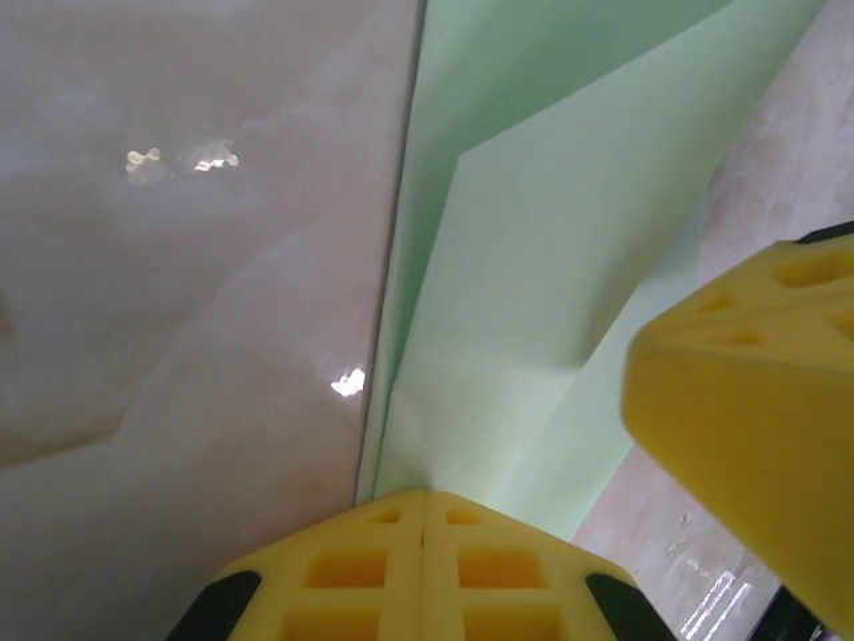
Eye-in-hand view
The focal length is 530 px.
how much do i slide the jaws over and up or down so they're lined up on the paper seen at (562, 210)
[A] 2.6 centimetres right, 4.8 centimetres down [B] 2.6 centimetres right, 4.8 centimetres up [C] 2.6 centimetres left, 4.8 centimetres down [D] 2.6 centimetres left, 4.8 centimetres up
[B] 2.6 centimetres right, 4.8 centimetres up
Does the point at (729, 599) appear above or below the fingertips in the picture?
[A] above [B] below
[B] below
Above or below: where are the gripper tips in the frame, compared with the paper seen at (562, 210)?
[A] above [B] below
[B] below
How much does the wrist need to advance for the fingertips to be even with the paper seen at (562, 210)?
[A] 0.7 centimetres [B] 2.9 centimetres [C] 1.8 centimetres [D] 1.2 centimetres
[B] 2.9 centimetres
